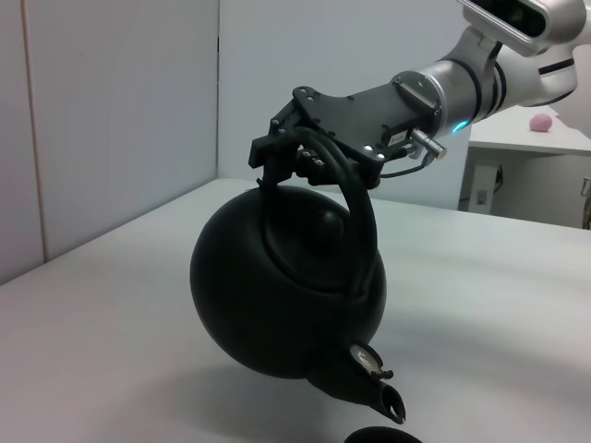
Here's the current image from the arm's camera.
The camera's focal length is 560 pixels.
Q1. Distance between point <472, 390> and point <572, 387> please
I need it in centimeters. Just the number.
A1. 8.0

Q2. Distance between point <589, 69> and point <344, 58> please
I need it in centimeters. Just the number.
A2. 194.6

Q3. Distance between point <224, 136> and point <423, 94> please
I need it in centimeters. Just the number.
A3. 59.8

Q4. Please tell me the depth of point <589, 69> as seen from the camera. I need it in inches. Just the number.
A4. 92.7

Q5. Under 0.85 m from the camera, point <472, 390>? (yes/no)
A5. Yes.

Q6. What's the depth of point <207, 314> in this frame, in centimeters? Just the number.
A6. 33.5

